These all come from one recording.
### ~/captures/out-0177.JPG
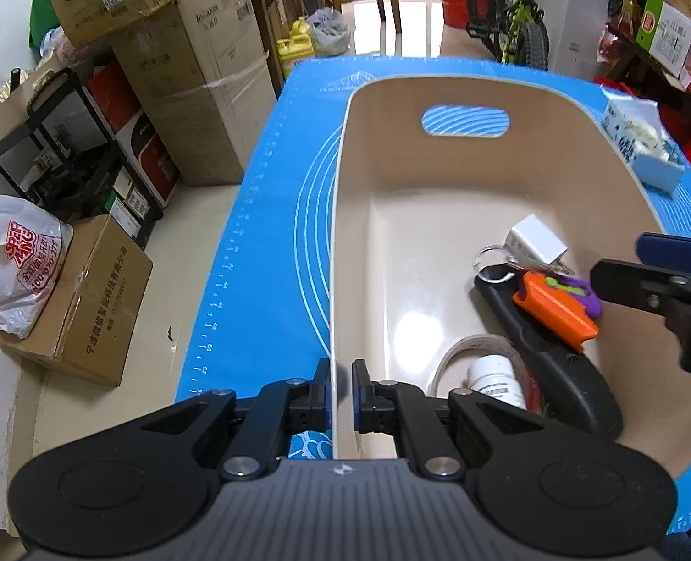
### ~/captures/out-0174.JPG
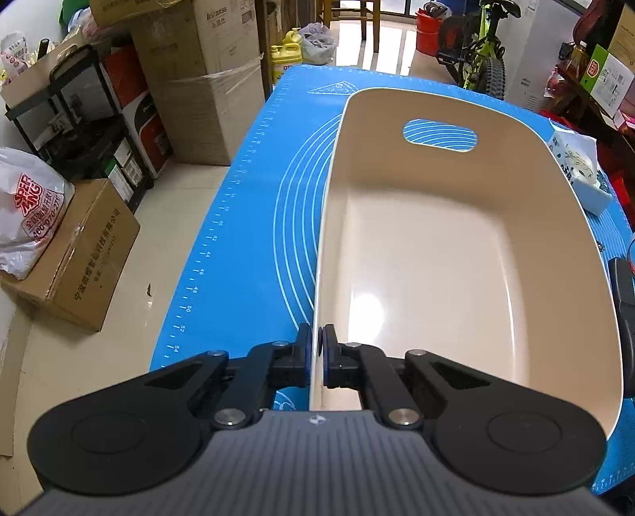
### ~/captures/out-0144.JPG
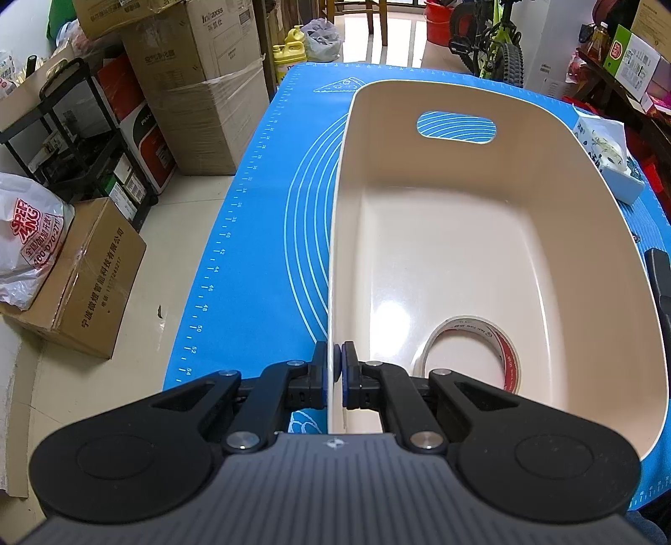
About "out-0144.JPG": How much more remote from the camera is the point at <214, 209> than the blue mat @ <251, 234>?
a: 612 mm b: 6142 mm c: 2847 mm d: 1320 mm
a
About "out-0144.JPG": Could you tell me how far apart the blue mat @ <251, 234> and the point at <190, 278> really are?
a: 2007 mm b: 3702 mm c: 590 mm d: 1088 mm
c
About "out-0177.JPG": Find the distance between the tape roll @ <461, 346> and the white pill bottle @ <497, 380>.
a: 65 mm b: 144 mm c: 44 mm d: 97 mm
c
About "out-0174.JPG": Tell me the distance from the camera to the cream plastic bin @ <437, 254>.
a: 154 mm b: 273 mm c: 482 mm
b
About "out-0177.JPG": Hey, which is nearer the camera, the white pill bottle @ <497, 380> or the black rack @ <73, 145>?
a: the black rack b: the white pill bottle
b
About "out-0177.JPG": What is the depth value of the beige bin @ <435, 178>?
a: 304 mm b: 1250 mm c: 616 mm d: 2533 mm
a
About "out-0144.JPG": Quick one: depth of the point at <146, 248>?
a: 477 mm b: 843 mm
b
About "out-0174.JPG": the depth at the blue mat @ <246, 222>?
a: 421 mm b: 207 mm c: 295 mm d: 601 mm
c
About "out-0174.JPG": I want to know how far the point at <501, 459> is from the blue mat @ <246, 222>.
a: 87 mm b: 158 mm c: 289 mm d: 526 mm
c
